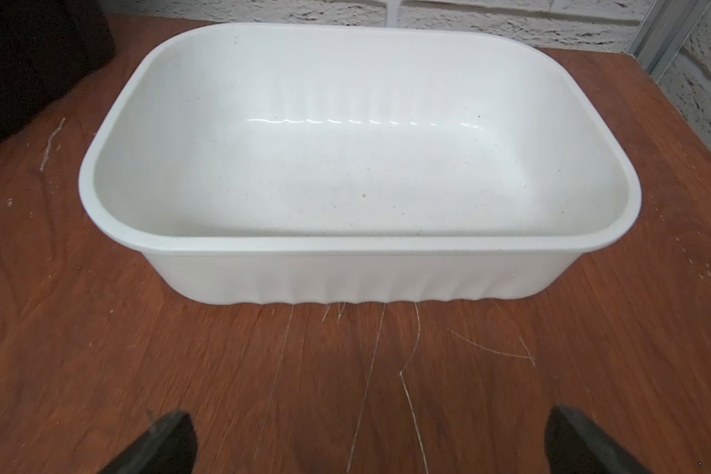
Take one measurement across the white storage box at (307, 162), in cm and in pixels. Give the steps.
True size: about 24.3 cm
Opposite edges: (82, 164), (627, 160)
Size in the image = sqrt((627 - 82)^2 + (164 - 160)^2) = 545 px
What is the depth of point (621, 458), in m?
0.075
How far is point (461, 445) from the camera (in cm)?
15.5
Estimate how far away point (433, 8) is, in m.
0.387
